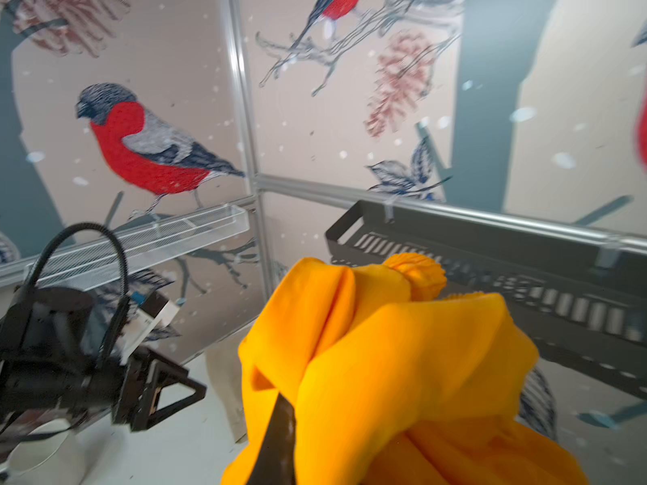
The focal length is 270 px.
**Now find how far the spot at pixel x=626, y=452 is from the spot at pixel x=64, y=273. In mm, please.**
996 millimeters

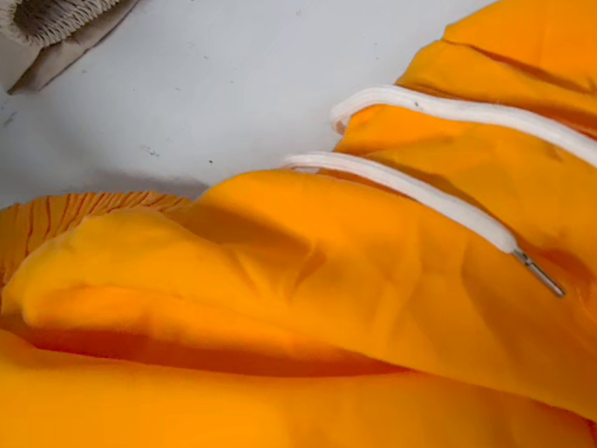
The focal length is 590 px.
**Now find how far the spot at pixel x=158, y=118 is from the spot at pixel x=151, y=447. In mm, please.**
171 millimeters

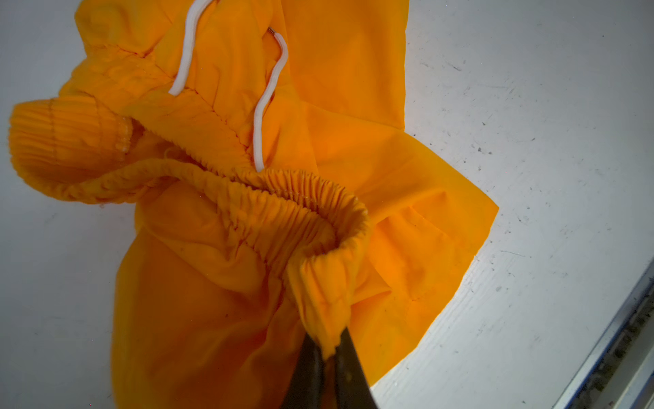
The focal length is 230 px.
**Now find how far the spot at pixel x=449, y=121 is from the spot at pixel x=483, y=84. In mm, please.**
53 millimeters

